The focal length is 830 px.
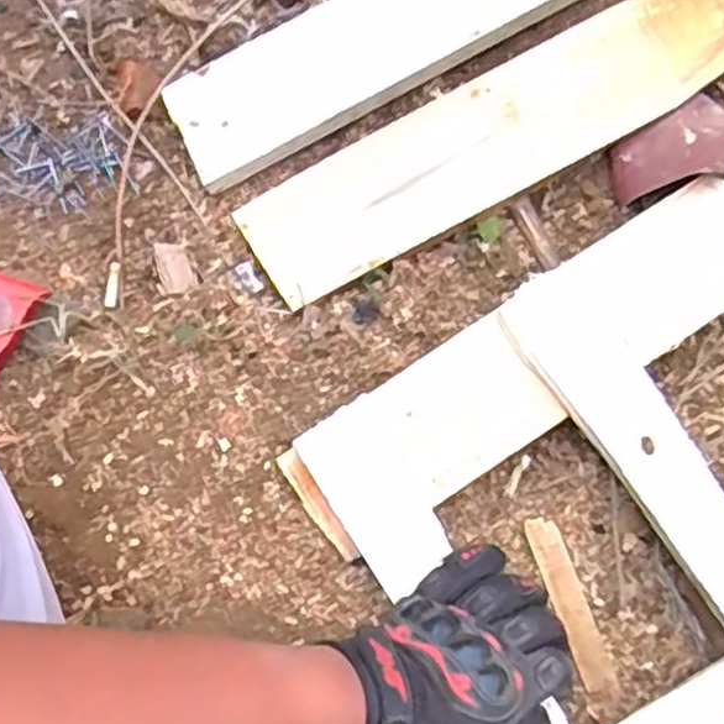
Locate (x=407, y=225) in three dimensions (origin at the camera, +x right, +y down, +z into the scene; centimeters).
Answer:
(3.2, -9.7, 60.3)

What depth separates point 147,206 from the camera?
63.3 cm

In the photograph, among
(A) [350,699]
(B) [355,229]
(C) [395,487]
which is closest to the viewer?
(A) [350,699]

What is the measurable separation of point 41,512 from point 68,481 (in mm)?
26

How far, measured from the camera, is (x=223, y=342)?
1.922 feet

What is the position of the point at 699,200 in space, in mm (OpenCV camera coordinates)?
(235, -111, 589)

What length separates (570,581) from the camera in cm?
55.8

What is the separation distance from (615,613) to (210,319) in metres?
0.34

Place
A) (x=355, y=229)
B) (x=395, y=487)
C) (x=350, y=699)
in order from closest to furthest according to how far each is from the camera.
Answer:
(x=350, y=699)
(x=395, y=487)
(x=355, y=229)

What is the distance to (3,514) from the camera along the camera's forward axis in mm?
379

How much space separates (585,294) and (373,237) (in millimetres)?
153

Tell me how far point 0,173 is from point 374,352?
0.30m

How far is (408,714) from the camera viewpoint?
0.40 metres

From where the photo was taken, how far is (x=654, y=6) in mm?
618

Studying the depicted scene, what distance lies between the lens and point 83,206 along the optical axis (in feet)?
2.04

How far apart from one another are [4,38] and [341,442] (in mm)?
420

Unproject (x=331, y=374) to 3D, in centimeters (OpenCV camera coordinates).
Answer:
(-2.2, 1.0, 59.5)

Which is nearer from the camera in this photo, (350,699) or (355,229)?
(350,699)

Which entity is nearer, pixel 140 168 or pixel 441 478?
pixel 441 478

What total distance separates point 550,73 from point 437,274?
164mm

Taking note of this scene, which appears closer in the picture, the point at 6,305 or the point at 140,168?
the point at 6,305

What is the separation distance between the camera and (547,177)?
60.4 cm

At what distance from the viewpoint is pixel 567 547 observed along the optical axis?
1.852ft
